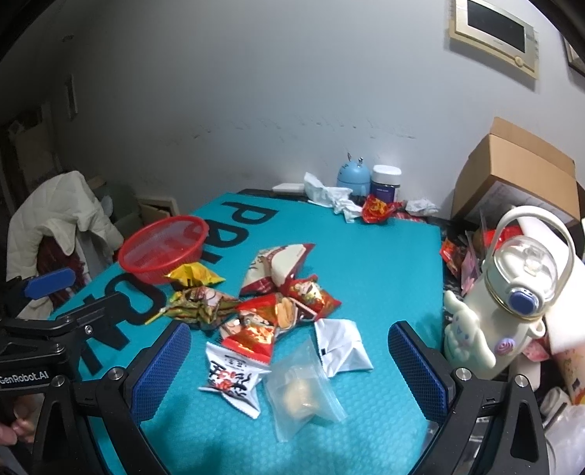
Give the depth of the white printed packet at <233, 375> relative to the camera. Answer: Roughly 20.2 centimetres.
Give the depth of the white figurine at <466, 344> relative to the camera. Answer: Roughly 16.1 centimetres.
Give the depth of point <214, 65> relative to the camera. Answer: Roughly 59.1 centimetres.
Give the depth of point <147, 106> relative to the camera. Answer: Roughly 79.6 centimetres.
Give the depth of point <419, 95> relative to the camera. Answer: Roughly 42.1 centimetres.
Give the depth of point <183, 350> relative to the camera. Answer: Roughly 9.0 centimetres.
